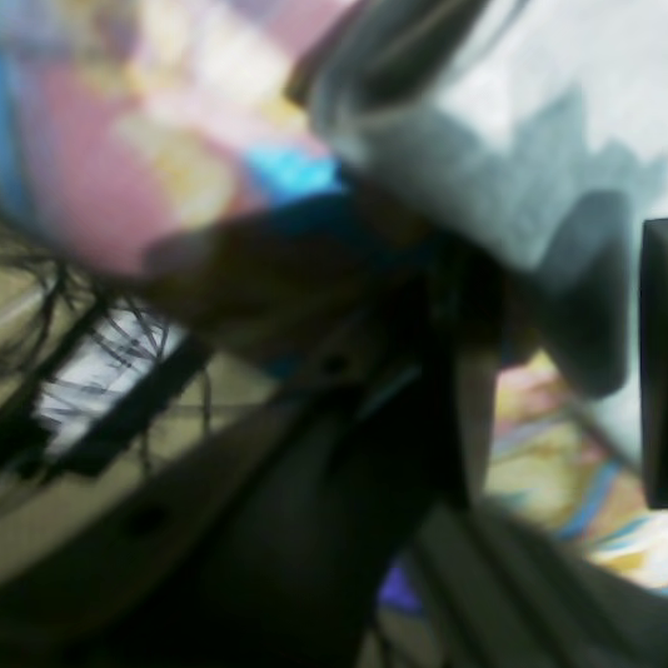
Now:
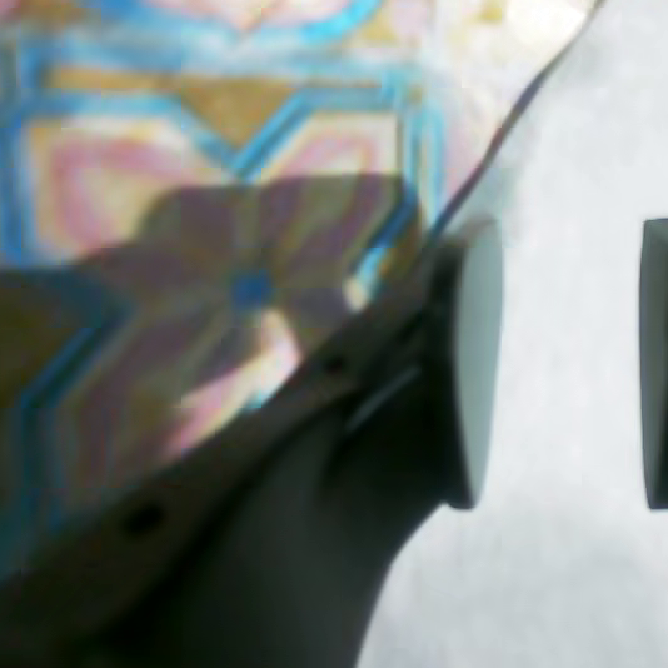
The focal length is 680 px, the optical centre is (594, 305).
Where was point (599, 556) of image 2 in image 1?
out of view
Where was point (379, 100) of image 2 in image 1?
out of view
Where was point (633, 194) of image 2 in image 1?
out of view
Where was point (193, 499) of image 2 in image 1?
on the gripper
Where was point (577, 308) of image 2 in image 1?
out of view
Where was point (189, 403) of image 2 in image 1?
out of view
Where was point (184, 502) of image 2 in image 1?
on the gripper
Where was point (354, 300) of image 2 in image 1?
out of view
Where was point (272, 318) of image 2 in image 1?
out of view
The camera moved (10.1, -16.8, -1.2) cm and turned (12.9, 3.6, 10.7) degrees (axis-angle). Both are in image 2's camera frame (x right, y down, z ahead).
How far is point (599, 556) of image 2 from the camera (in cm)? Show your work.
Same point in image 1: out of view, so can't triangulate
Depth by eye ≈ 22.3 cm
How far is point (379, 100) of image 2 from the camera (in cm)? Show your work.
Same point in image 1: out of view, so can't triangulate
Depth by eye ≈ 14.9 cm
